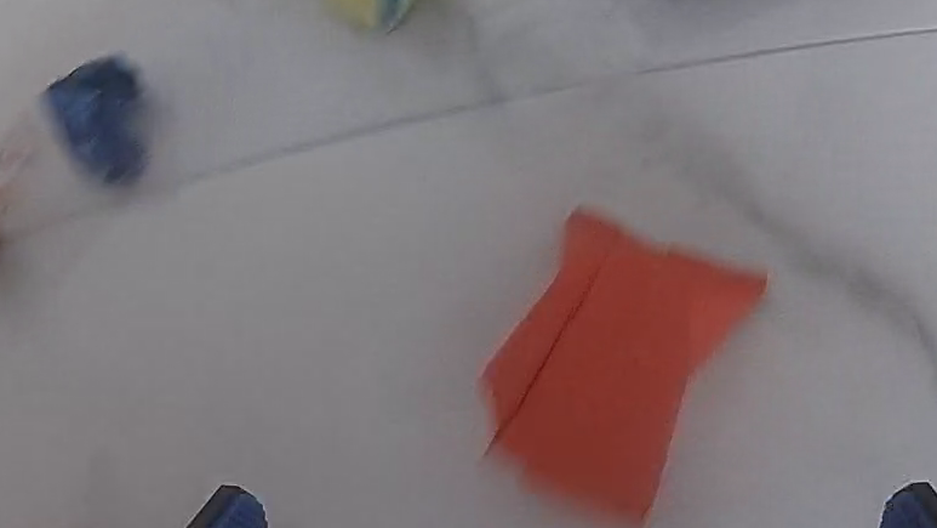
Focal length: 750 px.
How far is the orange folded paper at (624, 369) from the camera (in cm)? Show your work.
Actual size ≈ 4.2 cm
Opposite edges: (524, 316), (683, 401)
Apparent size = √((683 - 524)² + (401 - 316)²) = 180 px
Depth = focal length × actual size / apparent size = 750 × 4.2 / 180 = 17.5 cm
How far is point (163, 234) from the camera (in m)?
0.23
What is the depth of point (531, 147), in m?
0.23
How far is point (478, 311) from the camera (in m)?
0.20
